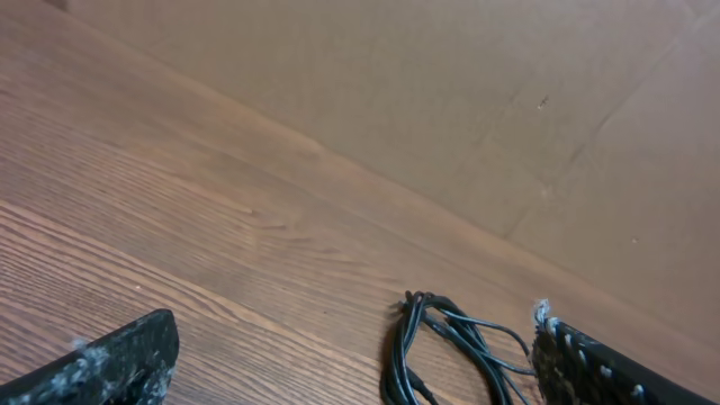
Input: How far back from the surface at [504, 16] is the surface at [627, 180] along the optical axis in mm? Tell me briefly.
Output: Something like 93 mm.
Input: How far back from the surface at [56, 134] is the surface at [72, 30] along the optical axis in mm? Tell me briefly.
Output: Something like 180 mm.
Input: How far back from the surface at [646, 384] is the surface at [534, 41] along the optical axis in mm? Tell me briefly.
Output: Something like 452 mm.
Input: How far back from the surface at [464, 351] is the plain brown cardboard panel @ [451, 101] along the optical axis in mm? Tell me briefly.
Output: Something like 195 mm.
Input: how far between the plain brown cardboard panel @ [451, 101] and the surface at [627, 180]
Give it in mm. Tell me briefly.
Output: Around 323 mm, point to point.
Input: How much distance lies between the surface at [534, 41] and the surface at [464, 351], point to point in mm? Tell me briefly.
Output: Around 431 mm, point to point.
